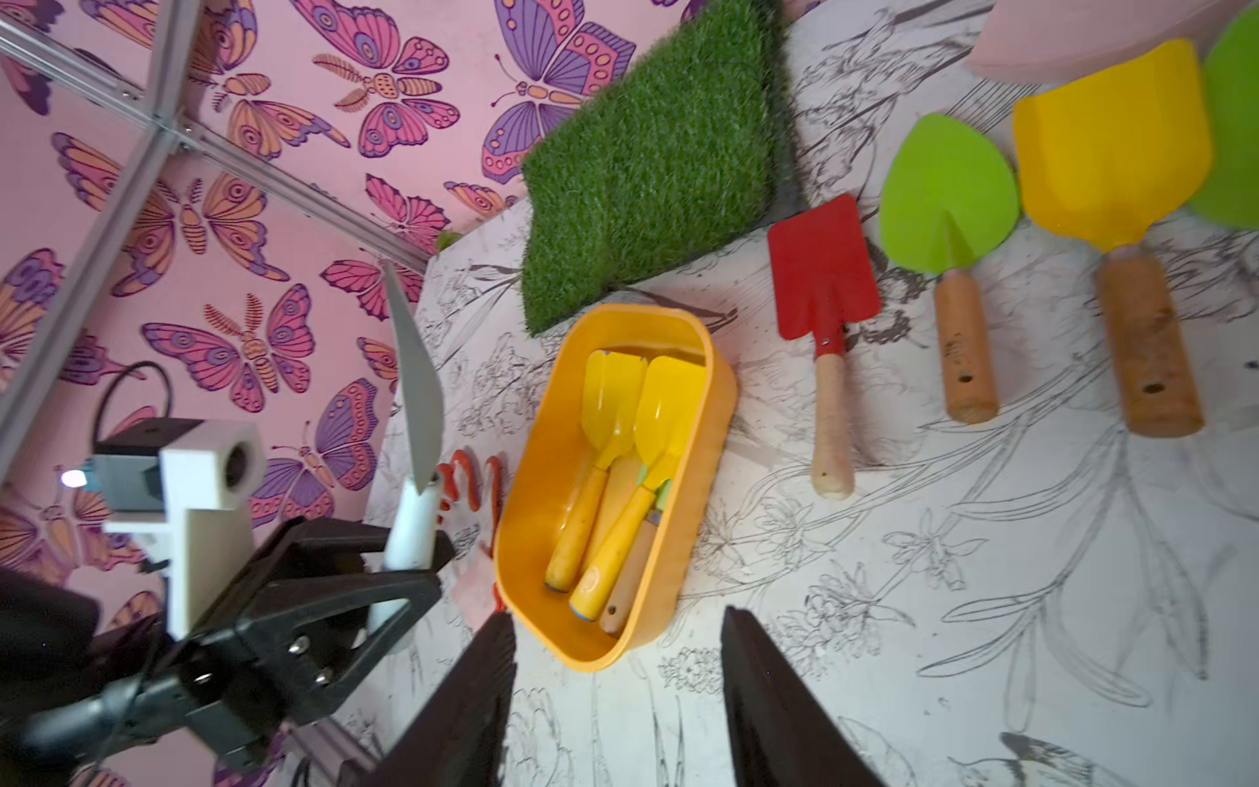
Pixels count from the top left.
(1) For a time-of-flight sensor at the lens, would the red shovel seen at (819, 258) or the wooden handle seen at (972, 405) return its echo later? Answer the red shovel seen at (819, 258) or the wooden handle seen at (972, 405).
Solution: the red shovel
(2) Suppose a depth-based mist overlay is applied to the picture. Which of the wooden handle seen at (972, 405) or the red shovel seen at (819, 258) would be hidden more by the mist?
Solution: the red shovel
(3) Which way should the gripper drift, left or right, to bump into the red shovel seen at (819, 258)?
Solution: right
